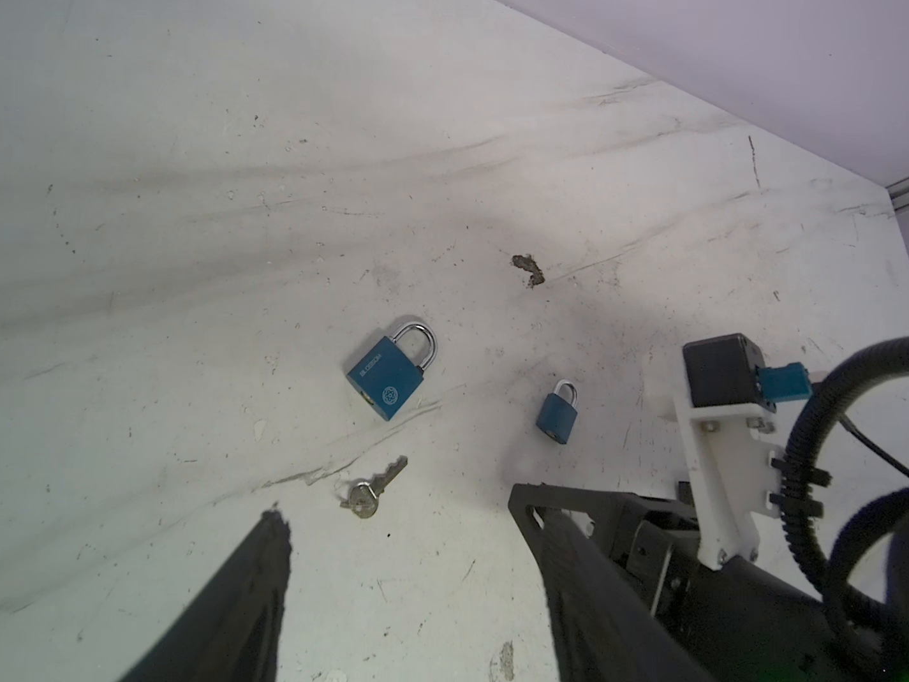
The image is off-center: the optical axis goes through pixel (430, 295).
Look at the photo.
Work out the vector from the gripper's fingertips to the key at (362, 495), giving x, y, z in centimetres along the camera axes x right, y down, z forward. (-3.4, 6.1, 16.3)
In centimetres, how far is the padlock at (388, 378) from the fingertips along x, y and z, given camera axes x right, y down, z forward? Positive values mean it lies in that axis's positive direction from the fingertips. (-2.0, -0.2, 17.6)
